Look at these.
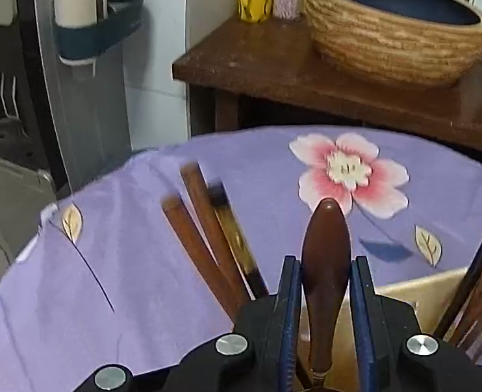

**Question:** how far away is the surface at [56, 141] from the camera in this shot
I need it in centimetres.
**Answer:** The range from the camera to the surface at [56, 141] is 70.8cm.

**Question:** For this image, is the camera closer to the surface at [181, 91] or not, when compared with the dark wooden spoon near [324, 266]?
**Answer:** No

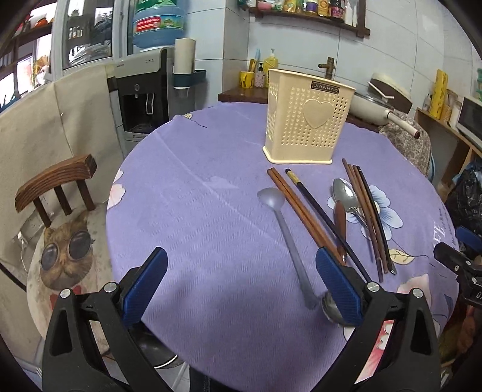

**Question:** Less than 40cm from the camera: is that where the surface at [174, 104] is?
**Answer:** No

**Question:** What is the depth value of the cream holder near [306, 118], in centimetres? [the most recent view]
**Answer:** From the lens, the cream holder near [306, 118] is about 26.0cm away.

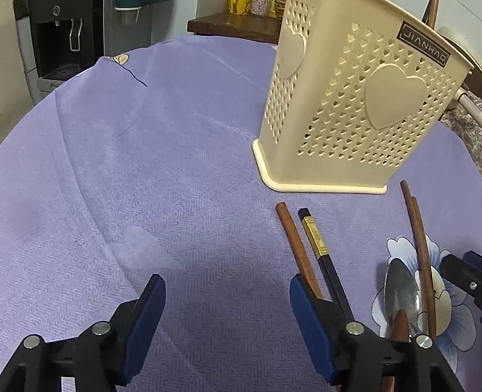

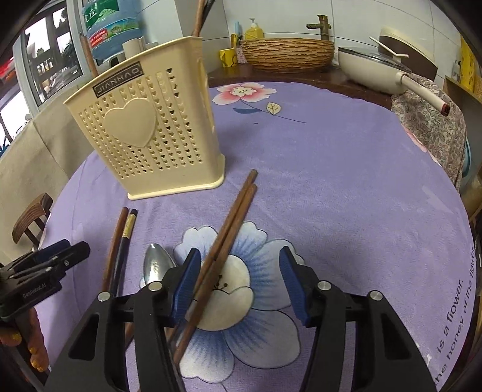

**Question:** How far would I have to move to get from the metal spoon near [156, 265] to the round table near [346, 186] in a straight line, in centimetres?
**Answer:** The metal spoon near [156, 265] and the round table near [346, 186] sit about 19.5cm from each other.

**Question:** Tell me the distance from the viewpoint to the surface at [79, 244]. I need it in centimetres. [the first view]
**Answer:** The camera depth at the surface at [79, 244] is 39.6cm.

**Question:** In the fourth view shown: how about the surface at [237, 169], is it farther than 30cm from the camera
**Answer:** No

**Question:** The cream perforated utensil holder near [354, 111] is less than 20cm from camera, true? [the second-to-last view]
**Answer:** Yes

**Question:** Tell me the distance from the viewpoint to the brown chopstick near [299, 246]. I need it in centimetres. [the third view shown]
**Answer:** The distance between the lens and the brown chopstick near [299, 246] is 16.1cm.

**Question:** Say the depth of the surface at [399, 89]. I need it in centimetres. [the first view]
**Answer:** The depth of the surface at [399, 89] is 67.2cm.

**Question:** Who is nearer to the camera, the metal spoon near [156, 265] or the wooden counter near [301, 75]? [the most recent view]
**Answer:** Looking at the metal spoon near [156, 265] and the wooden counter near [301, 75], the camera sits closer to the metal spoon.

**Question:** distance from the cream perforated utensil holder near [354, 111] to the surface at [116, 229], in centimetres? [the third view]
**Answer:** The actual distance between the cream perforated utensil holder near [354, 111] and the surface at [116, 229] is close to 16.9cm.

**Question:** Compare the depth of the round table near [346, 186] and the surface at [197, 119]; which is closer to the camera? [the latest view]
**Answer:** The round table near [346, 186] and the surface at [197, 119] differ in depth, and the closer of them is the surface at [197, 119].

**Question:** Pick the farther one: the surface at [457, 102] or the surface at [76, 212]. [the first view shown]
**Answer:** Depth comparison of the surface at [457, 102] and the surface at [76, 212]: the farther is the surface at [457, 102].

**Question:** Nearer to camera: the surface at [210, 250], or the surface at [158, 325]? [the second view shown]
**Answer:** When the surface at [210, 250] and the surface at [158, 325] are compared by distance to the camera, the closer is the surface at [158, 325].

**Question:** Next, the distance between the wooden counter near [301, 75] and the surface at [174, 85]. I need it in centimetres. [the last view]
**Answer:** Straight-line distance, the wooden counter near [301, 75] to the surface at [174, 85]: 57.7cm.

